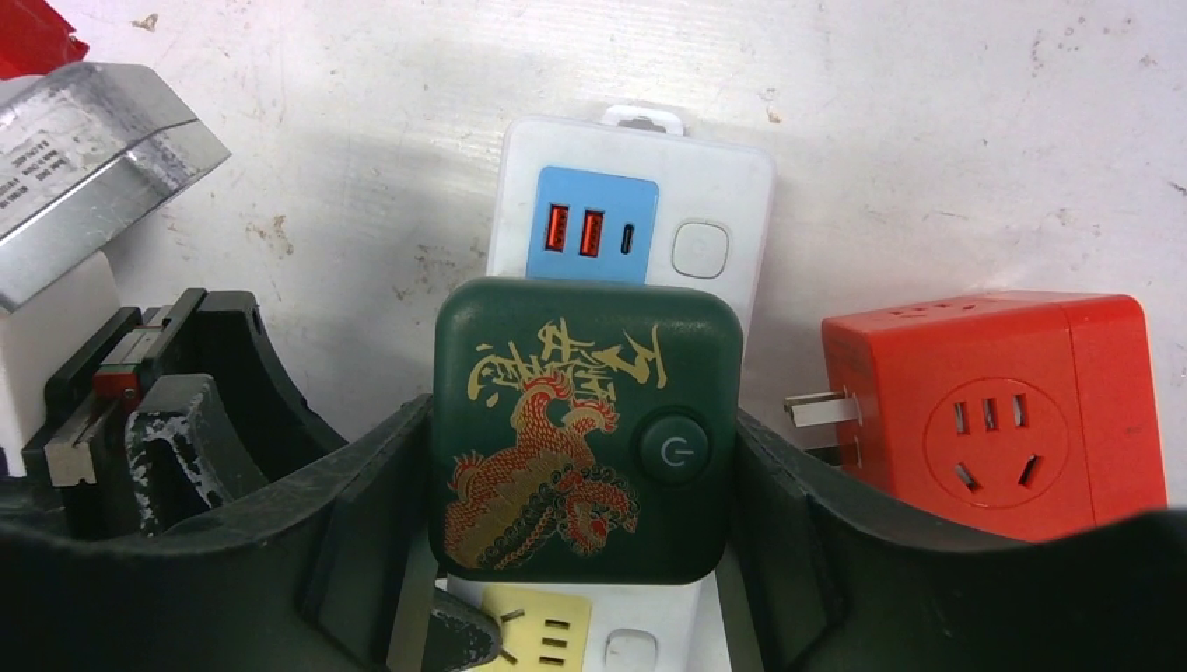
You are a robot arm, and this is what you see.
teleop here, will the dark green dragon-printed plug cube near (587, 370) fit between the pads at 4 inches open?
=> Yes.
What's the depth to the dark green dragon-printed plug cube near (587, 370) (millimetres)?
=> 107 millimetres.
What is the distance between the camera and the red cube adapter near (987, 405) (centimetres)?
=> 14 centimetres.
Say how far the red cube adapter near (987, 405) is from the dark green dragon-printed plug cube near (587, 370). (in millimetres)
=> 101 millimetres.
